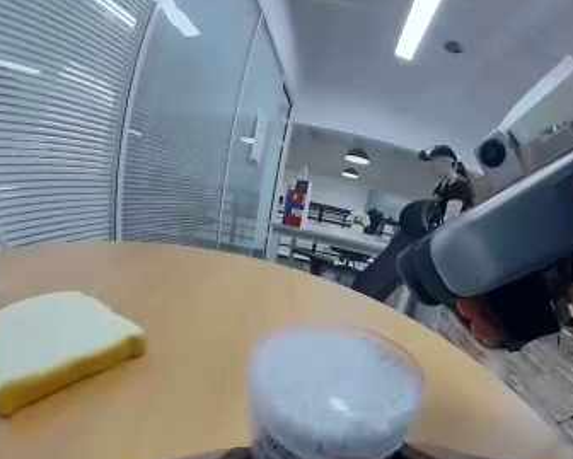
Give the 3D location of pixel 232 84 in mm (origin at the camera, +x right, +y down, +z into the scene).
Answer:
(-398, -1079, 1915)

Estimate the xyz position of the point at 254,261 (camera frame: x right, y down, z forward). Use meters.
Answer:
(-0.068, 0.067, 0.549)

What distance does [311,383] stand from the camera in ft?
0.20

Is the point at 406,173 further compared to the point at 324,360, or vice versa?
the point at 406,173

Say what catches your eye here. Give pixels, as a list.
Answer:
- clear lid (335, 372)

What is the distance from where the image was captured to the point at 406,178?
4.03 meters

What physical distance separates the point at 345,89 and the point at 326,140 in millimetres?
841

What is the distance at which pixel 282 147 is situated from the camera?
3750 mm

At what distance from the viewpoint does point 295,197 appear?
1631 mm

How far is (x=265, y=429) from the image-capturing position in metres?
0.06

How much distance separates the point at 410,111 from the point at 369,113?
575mm

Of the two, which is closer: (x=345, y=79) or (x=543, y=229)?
(x=543, y=229)

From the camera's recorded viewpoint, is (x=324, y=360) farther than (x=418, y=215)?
No

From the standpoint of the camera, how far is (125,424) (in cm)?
10.3

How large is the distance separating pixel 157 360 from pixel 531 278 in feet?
0.81

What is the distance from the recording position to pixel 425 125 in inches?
136.67

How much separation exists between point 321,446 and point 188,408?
11.6 cm

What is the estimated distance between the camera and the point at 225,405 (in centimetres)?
13.1
